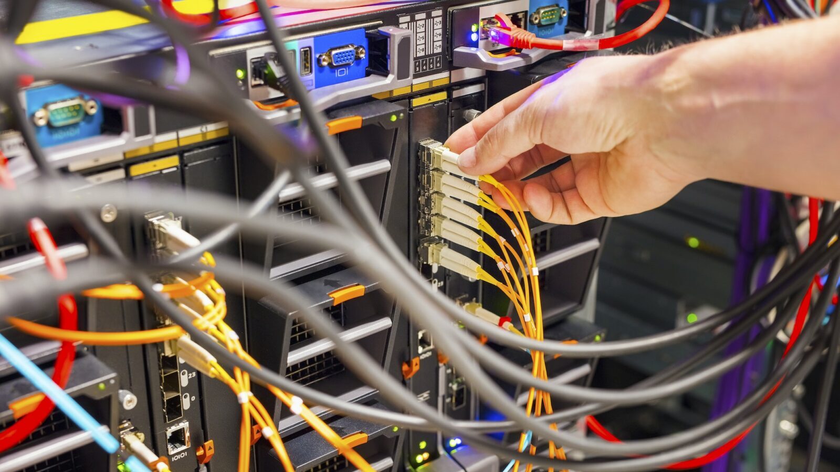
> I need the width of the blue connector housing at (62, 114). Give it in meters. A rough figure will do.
That'd be about 0.04 m.
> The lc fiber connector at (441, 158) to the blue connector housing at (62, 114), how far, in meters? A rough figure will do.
Best guess: 0.24 m.
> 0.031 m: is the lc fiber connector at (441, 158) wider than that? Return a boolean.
false
